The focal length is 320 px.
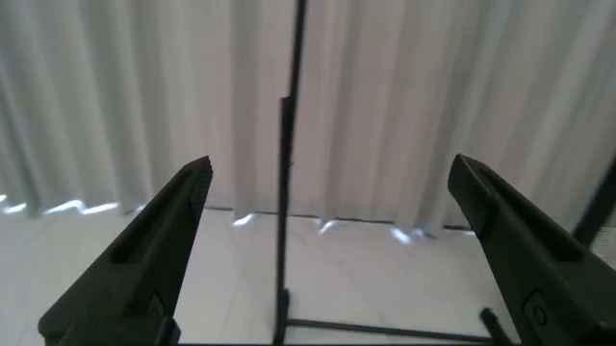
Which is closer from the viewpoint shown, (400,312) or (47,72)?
(400,312)

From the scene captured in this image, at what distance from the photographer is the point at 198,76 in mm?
1273

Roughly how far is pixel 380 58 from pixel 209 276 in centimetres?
108.1

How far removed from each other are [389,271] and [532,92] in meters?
0.950

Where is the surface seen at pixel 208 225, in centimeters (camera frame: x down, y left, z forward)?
(24.3, 46.4, 145.8)

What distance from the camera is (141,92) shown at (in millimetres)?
1268

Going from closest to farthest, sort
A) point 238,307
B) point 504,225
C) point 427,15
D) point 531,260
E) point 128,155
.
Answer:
point 531,260 → point 504,225 → point 238,307 → point 427,15 → point 128,155

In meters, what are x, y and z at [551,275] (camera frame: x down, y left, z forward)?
(0.043, -0.102, 0.129)

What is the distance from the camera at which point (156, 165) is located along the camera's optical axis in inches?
55.91

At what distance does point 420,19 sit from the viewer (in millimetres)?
1187

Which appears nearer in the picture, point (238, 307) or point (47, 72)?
point (238, 307)

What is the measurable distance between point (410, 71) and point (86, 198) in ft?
5.167

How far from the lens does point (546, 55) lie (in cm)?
122.2

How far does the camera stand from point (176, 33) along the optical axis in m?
1.219

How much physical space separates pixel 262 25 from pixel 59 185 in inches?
47.20

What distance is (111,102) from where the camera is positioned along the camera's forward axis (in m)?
1.284

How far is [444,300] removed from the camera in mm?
1151

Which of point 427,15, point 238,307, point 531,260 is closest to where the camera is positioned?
point 531,260

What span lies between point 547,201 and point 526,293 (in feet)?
5.504

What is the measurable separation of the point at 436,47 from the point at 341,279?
97.4cm

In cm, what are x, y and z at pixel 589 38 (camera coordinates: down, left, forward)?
(-51.3, -107.1, 118.5)

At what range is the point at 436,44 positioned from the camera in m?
1.206

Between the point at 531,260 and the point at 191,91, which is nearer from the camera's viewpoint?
the point at 531,260
